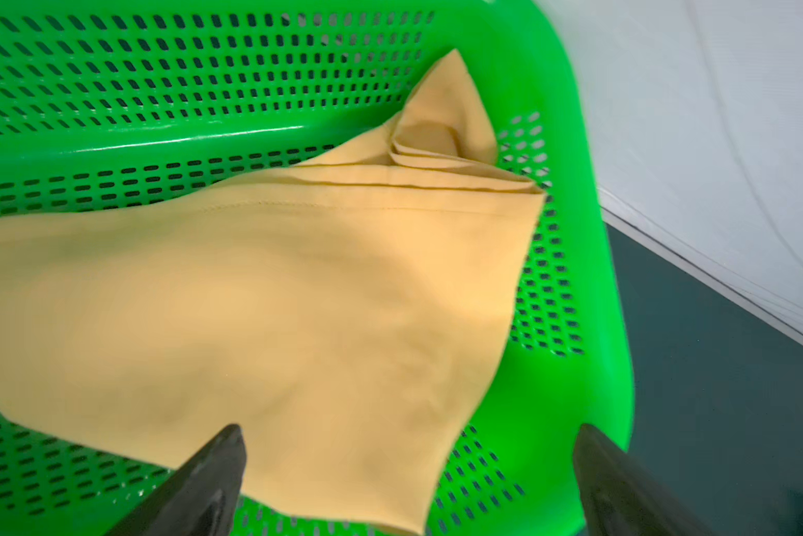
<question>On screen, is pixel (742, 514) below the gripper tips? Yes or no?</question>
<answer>Yes.</answer>
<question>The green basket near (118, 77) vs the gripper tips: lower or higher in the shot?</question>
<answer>In the shot, the green basket near (118, 77) appears higher than the gripper tips.</answer>
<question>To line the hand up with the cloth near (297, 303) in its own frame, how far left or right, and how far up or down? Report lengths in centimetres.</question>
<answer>It's 5.8 centimetres left and 2.1 centimetres down.</answer>
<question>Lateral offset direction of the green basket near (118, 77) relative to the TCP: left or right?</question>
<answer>Confirmed: left.</answer>
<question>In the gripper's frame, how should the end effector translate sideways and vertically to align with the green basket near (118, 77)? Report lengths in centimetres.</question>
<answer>Move 12.5 centimetres left and 8.3 centimetres up.</answer>
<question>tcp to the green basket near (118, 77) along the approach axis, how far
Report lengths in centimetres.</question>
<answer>10.9 centimetres forward.</answer>
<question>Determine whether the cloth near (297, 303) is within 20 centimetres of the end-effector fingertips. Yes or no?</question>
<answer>yes</answer>
